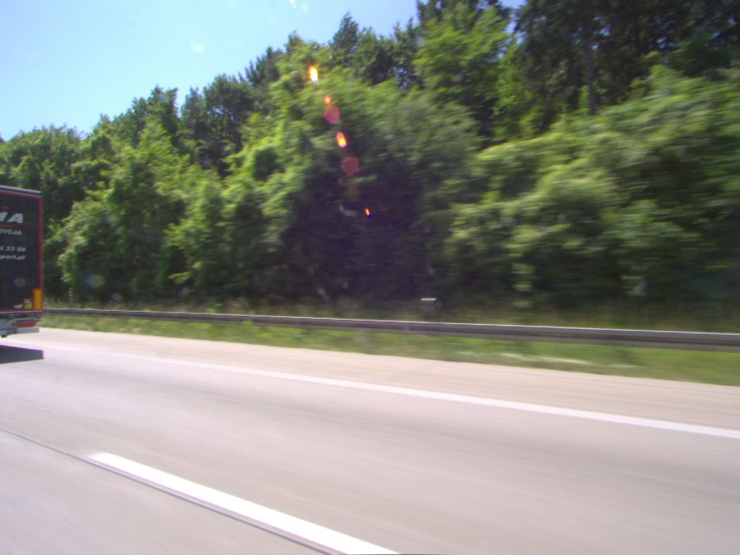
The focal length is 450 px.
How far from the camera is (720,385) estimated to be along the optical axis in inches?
278

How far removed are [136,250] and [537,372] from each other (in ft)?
75.9

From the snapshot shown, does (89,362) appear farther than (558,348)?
Yes

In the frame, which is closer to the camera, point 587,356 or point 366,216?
point 587,356

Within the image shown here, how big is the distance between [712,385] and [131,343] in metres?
14.2

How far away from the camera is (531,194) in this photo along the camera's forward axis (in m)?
15.0

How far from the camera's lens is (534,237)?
1275 centimetres

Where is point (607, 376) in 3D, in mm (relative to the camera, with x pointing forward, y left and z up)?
(7991, -4287, -1715)

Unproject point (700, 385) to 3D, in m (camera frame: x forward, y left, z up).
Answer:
(7.17, -5.43, -1.69)

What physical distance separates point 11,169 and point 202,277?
932 inches

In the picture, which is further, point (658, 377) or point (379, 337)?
point (379, 337)

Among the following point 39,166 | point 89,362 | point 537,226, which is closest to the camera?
point 89,362

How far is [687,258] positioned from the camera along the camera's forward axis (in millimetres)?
10707

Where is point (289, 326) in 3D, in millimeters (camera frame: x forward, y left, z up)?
(13168, 2300, -1365)

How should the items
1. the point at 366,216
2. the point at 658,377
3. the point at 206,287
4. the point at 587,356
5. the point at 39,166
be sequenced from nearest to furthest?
the point at 658,377 < the point at 587,356 < the point at 366,216 < the point at 206,287 < the point at 39,166

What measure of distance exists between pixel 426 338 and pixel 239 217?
39.1 ft

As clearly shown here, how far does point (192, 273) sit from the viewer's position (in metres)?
21.0

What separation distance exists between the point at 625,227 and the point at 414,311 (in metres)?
6.52

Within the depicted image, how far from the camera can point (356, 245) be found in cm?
1667

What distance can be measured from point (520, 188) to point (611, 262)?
13.9ft

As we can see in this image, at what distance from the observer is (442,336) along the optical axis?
10.4 m

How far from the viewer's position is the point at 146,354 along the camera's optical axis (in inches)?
446

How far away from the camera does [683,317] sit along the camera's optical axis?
10958mm
